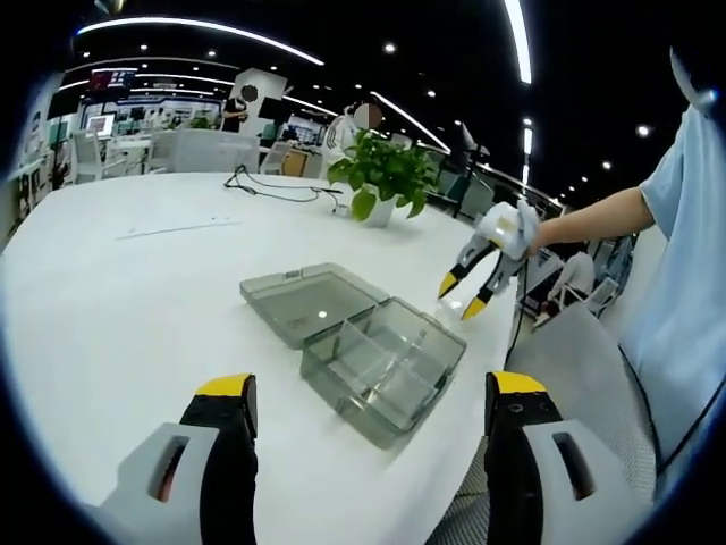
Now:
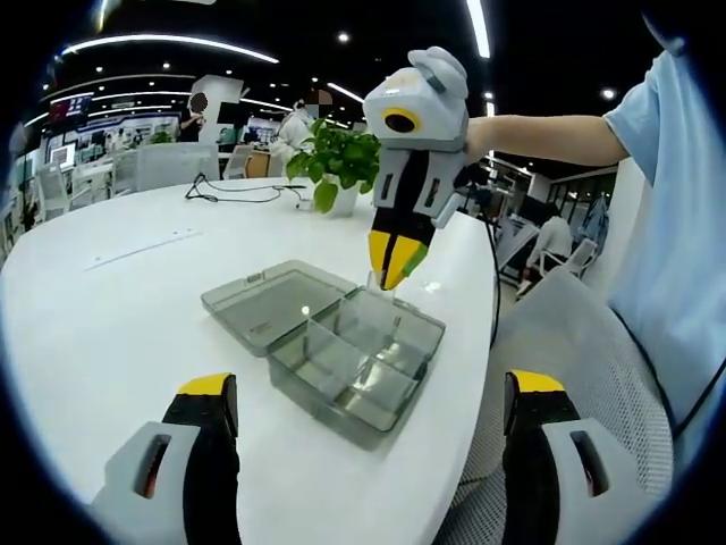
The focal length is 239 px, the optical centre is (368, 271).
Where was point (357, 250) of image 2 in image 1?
[391, 262]
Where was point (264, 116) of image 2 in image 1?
[305, 116]
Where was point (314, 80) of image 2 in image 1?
[358, 86]
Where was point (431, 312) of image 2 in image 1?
[455, 330]
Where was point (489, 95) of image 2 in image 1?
[528, 122]
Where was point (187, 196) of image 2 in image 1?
[226, 185]
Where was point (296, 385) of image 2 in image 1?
[326, 379]
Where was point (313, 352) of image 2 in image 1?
[343, 352]
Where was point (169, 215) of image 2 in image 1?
[207, 200]
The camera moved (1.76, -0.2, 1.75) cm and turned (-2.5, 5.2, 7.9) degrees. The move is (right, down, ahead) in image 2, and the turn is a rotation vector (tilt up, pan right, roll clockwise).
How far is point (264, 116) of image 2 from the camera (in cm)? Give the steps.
Match in image 1: (305, 116)
Lens distortion: too large to triangulate
Depth by eye ≈ 414.1 cm
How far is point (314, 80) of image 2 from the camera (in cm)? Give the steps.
Match in image 1: (358, 86)
Lens distortion: too large to triangulate
Depth by eye ≈ 371.6 cm
